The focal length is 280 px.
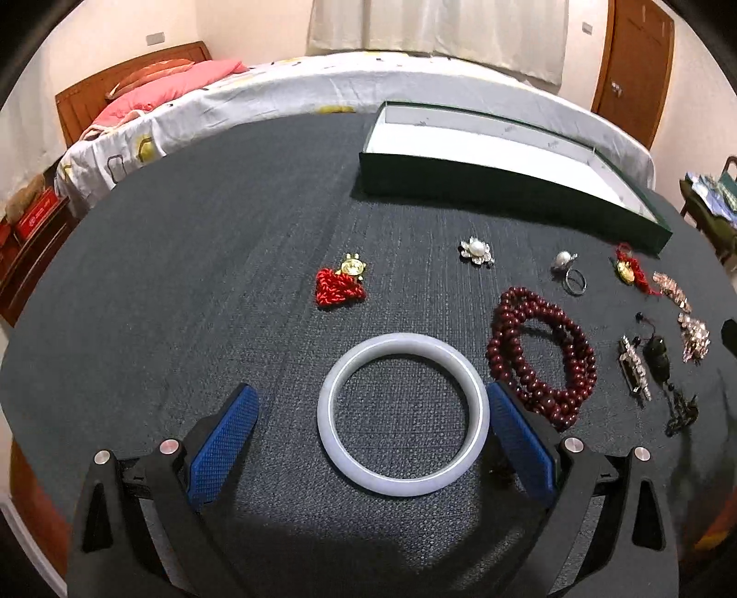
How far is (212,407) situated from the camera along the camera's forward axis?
108 millimetres

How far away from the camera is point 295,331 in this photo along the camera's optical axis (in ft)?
0.437

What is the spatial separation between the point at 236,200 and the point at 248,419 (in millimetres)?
192

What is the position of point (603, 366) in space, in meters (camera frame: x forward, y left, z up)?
(0.117, -0.130, -0.033)

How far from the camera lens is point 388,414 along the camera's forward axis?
0.110m

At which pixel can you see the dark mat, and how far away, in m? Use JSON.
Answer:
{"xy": [184, 276], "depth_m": 0.158}

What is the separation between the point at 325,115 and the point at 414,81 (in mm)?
195

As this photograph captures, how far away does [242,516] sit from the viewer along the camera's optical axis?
0.080 m

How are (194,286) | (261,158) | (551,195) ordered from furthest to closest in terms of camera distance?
(261,158) > (551,195) > (194,286)

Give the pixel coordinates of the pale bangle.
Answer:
[403,414]

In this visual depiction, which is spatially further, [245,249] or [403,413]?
[245,249]

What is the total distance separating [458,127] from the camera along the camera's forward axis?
314mm

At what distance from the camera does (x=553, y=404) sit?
0.098 metres

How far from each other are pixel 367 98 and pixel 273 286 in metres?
0.502

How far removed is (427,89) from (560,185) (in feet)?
1.389

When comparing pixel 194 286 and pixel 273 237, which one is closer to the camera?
pixel 194 286

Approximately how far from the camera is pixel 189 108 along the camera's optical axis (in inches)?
17.71

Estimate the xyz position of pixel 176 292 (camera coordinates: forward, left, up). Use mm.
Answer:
(150, 125, 10)

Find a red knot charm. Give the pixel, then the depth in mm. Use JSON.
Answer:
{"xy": [340, 285], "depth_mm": 141}

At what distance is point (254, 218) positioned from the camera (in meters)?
0.193
